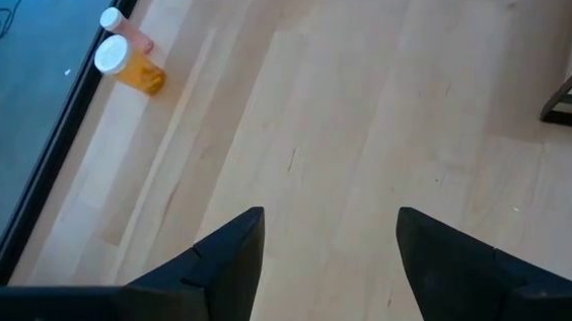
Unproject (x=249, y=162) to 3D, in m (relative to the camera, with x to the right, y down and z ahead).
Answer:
(-0.037, 0.002, 0.348)

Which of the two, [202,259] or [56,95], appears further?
[56,95]

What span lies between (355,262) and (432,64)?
19.9cm

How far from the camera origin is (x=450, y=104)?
29.1 centimetres

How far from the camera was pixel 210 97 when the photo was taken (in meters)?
0.391

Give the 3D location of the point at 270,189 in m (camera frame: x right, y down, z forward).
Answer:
(-0.015, 0.030, 0.330)

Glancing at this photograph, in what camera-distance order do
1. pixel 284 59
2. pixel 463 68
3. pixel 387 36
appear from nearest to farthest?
1. pixel 463 68
2. pixel 387 36
3. pixel 284 59

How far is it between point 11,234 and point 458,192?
53.0 cm

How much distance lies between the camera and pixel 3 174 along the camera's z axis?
1824 millimetres

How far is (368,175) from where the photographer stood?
29.9 centimetres

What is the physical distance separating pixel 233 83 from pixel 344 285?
0.249 m

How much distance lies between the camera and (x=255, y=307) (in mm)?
302

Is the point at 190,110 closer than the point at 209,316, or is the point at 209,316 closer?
the point at 209,316

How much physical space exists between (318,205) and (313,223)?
0.058 feet

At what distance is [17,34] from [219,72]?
2461mm

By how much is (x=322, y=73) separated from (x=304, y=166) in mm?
102

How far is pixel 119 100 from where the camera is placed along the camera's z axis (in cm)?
44.4

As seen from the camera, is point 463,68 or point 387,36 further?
point 387,36

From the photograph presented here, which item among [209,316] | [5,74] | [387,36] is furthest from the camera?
[5,74]

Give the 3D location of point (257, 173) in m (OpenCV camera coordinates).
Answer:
(-0.029, 0.014, 0.341)

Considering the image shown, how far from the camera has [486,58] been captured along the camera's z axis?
0.954 ft

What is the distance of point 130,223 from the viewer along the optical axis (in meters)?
0.381

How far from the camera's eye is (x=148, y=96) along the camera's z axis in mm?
428
